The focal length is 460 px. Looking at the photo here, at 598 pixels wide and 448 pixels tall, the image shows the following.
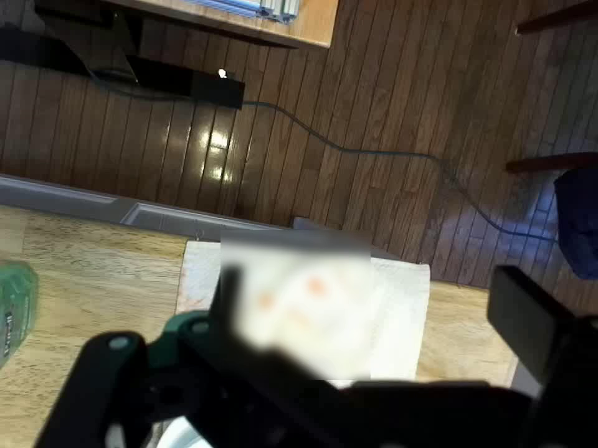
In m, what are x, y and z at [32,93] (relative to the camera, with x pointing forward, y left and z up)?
(1.180, 0.701, 0.343)

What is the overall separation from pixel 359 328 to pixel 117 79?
0.93 metres

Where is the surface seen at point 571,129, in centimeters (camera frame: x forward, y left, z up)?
(167.1, -96.9, 33.9)

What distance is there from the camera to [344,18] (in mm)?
1394

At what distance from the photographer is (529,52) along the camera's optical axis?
1.58 m

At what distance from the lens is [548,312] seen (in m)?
0.13

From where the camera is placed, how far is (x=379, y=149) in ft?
4.88

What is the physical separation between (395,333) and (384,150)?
3.497 ft

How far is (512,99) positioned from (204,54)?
104.1 centimetres

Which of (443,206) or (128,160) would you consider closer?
(128,160)

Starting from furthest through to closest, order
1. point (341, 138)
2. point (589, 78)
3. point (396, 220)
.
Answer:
point (589, 78), point (396, 220), point (341, 138)

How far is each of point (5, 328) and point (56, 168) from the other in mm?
1018

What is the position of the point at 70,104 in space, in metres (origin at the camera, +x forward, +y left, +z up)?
(1.206, 0.612, 0.322)

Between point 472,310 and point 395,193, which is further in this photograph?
point 395,193

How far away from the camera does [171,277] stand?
0.44m

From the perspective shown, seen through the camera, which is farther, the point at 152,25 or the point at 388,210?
the point at 388,210

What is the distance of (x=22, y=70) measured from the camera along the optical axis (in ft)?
3.83

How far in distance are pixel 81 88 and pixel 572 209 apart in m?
1.34

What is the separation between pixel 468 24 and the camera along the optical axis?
1.51 meters

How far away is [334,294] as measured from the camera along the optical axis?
1.574 ft

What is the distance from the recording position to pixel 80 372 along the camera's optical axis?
0.10 metres

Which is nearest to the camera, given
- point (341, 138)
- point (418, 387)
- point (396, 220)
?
point (418, 387)

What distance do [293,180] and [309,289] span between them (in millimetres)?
962
